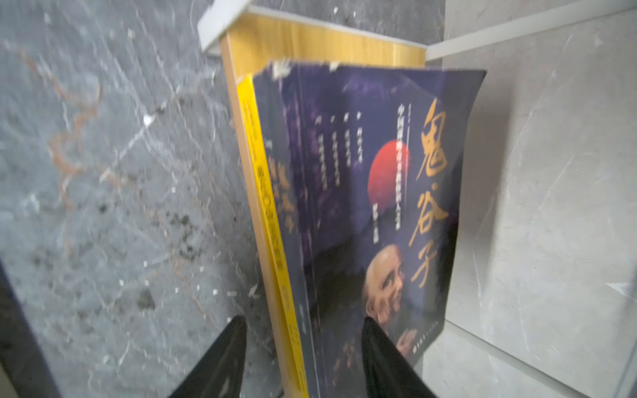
Prompt: Is the target, the book at (355, 134), left or right of where the fingers are?
Response: Right.

Prompt: what's the forward distance to the yellow label from the fingertips along the approach axis
Response: 5 centimeters.

Prompt: To get my fingers lined up with the yellow label, which way and how far do I move sideways?
Response: 3 centimeters to the left.

Prompt: Along the gripper's pointing direction, how far is the fingertip plane from the book at (355, 134)?
Response: 4 centimeters.

